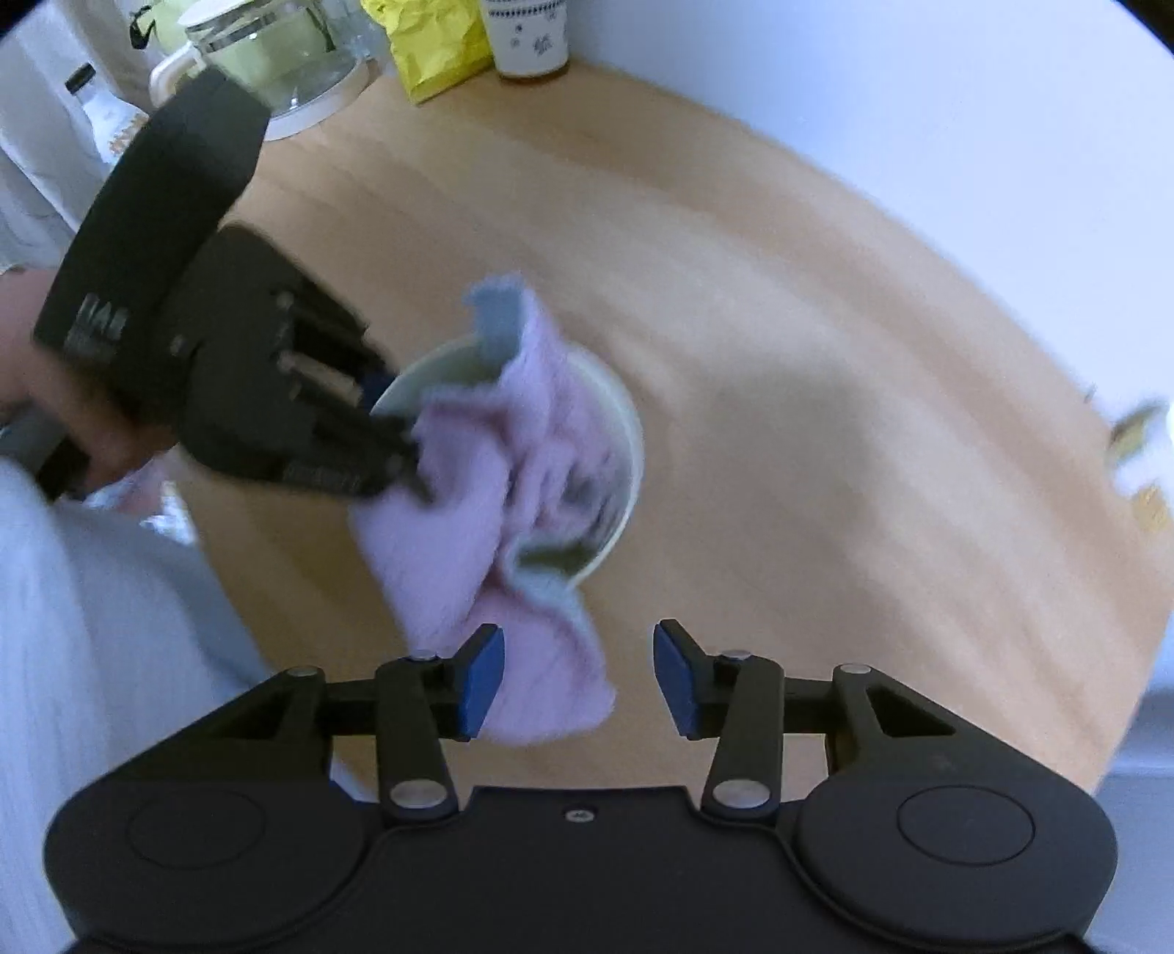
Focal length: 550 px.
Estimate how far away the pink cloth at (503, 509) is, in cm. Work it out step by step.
Real size ≈ 10.2 cm
Edge pixels: (353, 508), (612, 511)
Apparent size = √((612 - 353)² + (511 - 508)²) = 259 px
Depth = focal length × real size / apparent size = 550 × 10.2 / 259 = 21.7 cm
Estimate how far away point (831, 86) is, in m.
0.25
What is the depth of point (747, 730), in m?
0.07
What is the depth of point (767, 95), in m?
0.30
